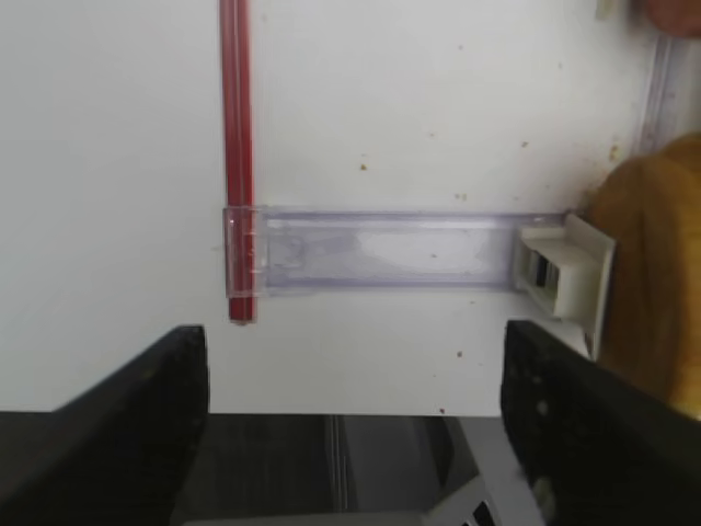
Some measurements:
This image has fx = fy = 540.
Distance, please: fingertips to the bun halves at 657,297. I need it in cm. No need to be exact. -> Approx. 9 cm
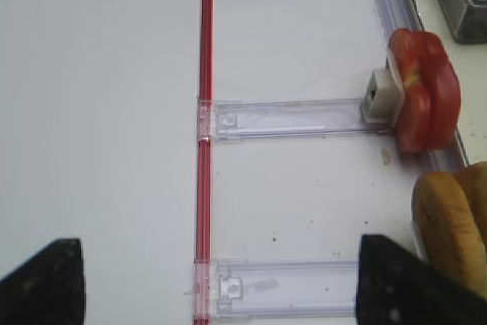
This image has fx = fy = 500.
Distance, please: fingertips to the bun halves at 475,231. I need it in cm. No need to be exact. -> Approx. 18 cm
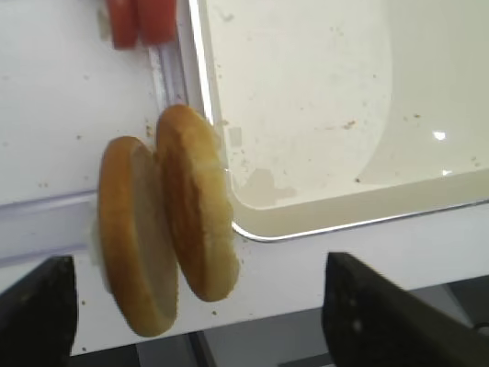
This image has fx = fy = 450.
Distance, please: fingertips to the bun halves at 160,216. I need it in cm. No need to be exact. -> Approx. 8 cm
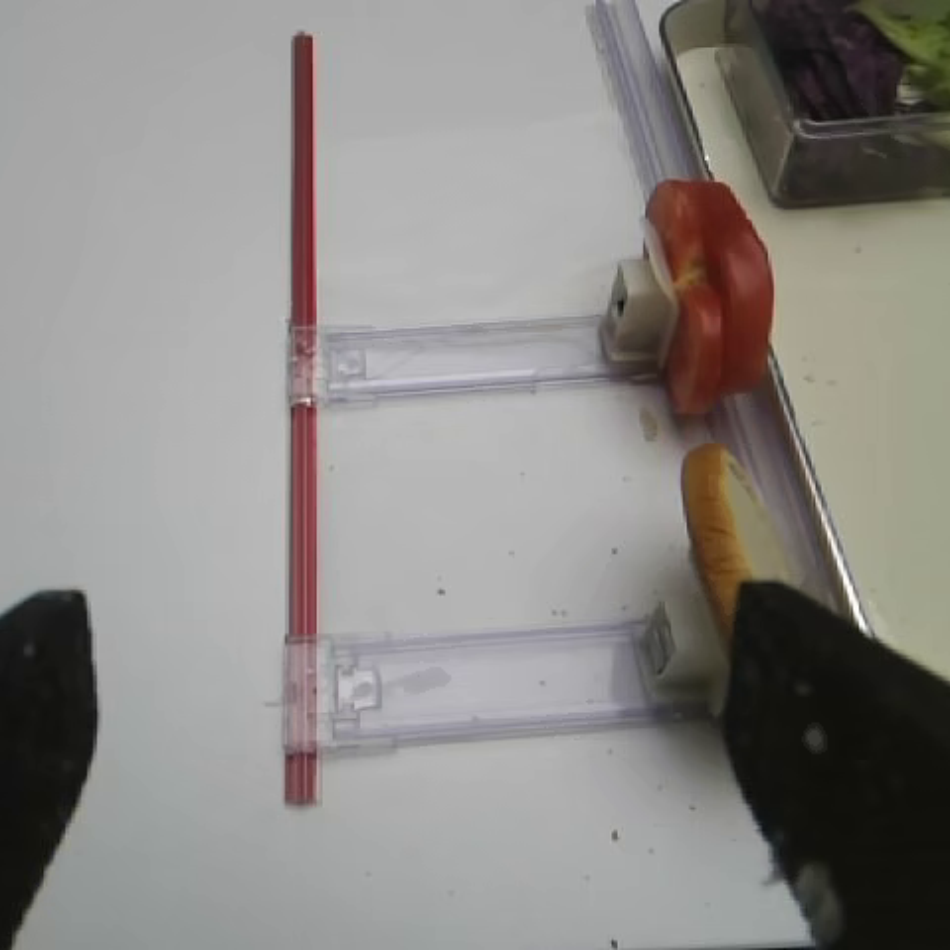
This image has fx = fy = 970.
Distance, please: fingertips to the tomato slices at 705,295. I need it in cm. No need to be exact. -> Approx. 26 cm
